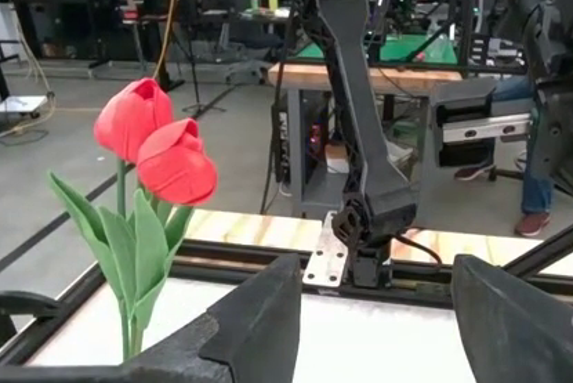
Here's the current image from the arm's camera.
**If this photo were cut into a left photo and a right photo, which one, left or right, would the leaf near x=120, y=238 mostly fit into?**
Left

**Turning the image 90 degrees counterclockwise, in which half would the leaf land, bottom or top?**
Bottom

